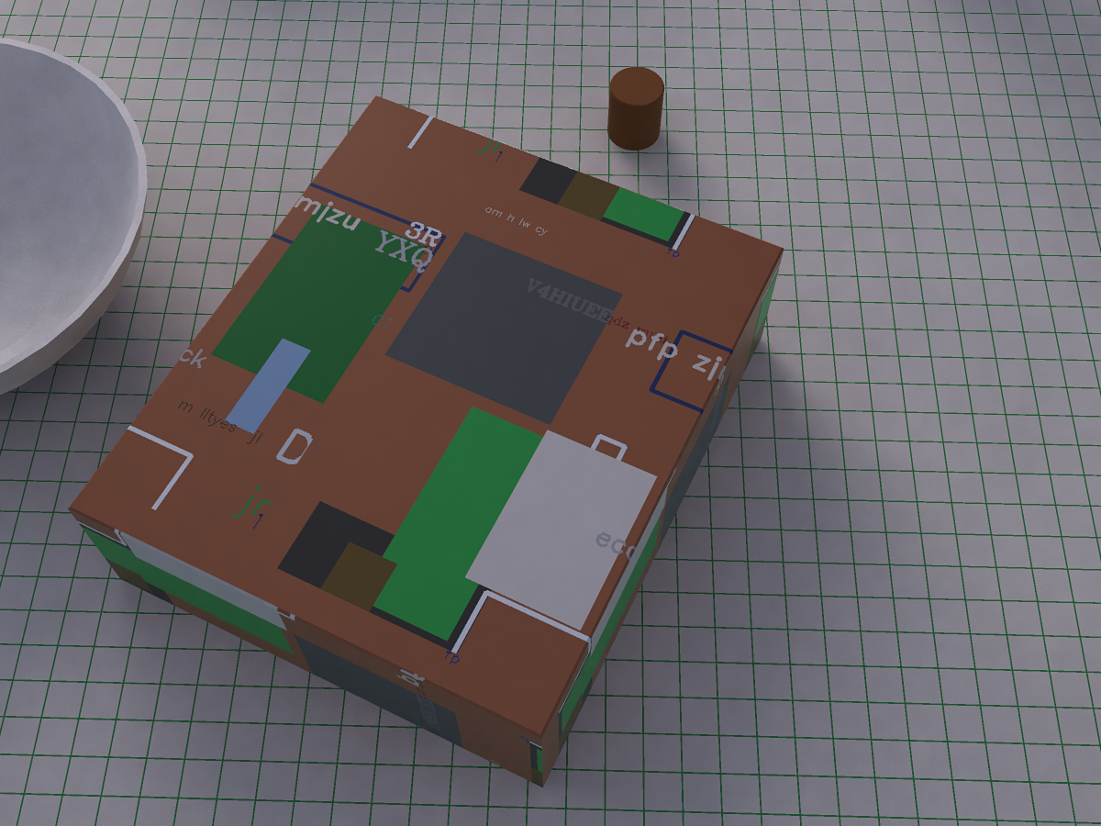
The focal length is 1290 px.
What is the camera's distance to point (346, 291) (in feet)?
1.492

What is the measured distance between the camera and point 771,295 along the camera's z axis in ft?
1.595

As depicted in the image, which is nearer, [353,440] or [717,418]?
[353,440]

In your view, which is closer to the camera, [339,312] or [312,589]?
[312,589]

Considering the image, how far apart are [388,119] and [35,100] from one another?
0.509 feet

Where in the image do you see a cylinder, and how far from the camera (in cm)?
(635,108), 54.2 cm

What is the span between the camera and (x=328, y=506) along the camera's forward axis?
413 mm

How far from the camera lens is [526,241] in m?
0.465

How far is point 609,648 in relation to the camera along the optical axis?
17.64 inches

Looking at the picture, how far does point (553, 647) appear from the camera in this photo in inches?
15.33

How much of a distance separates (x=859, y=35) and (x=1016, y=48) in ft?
0.236

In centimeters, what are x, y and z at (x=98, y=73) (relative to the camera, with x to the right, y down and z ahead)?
(-20.6, -15.5, 58.8)

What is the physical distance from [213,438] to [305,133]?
19.6cm

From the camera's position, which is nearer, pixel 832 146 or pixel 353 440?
pixel 353 440

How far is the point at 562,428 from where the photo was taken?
0.427m

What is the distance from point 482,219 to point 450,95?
0.134 m

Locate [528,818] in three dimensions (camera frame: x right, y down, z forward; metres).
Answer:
(-0.007, 0.133, 0.423)

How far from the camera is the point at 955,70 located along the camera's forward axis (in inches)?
23.16
